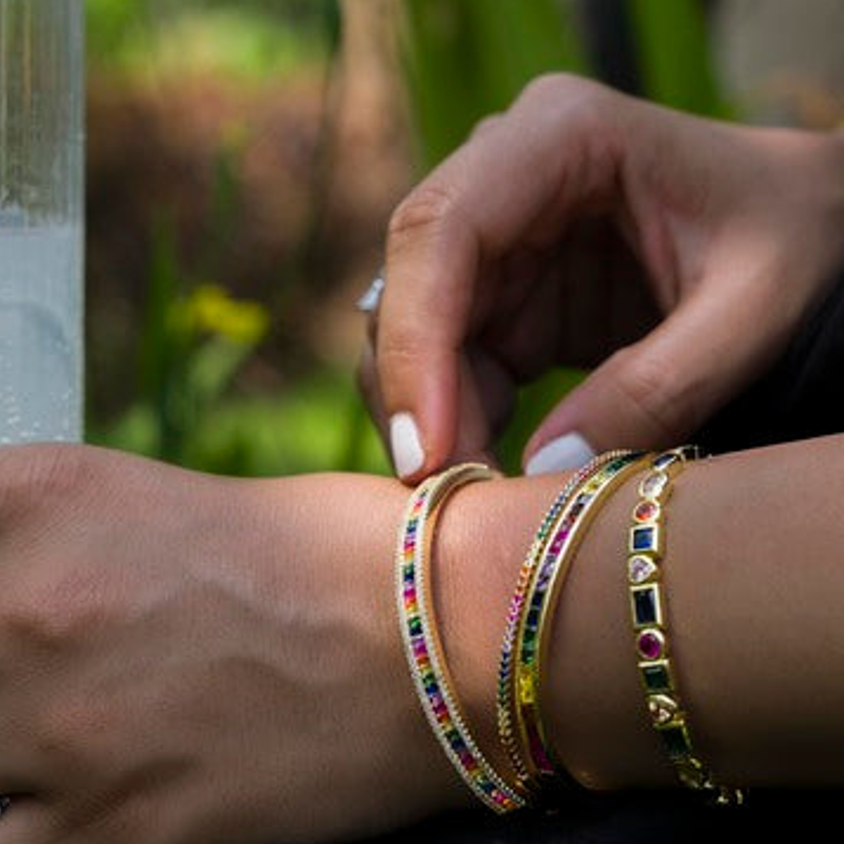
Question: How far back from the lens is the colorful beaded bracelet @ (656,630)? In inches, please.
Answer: 18.1 inches.

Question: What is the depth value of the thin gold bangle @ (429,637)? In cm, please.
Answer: 47.9 centimetres.

